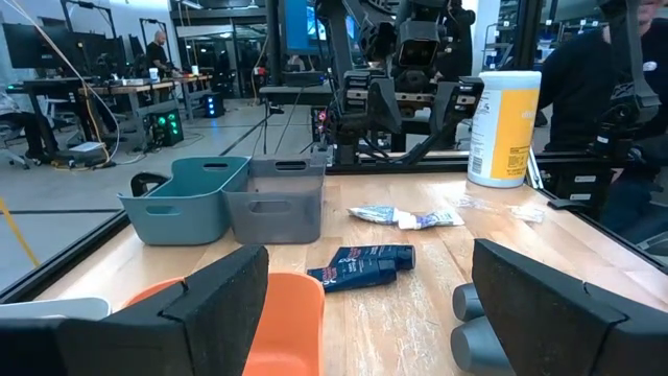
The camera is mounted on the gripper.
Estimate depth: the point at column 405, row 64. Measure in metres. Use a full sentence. The range from the camera to the point at column 405, row 64 is 0.44 metres.
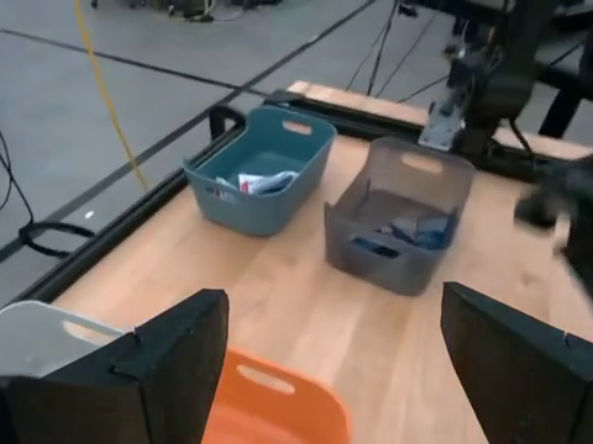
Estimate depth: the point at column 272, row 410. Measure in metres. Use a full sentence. The range from the camera to the point at column 272, row 410 is 0.32 metres.
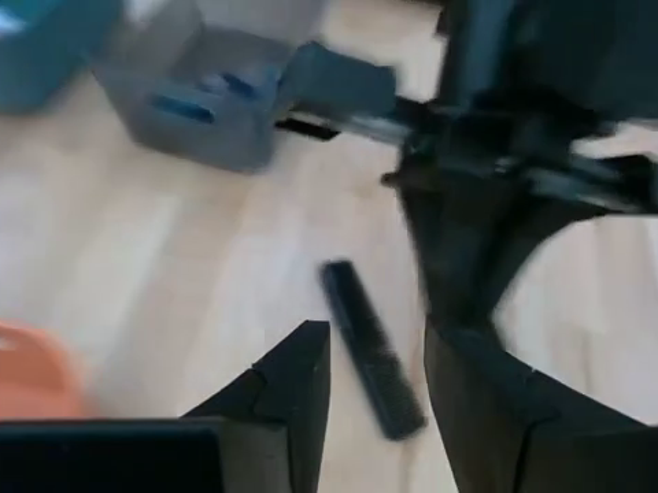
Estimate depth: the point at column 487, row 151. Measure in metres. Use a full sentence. The range from the camera to the point at column 487, row 151 is 0.16 metres.
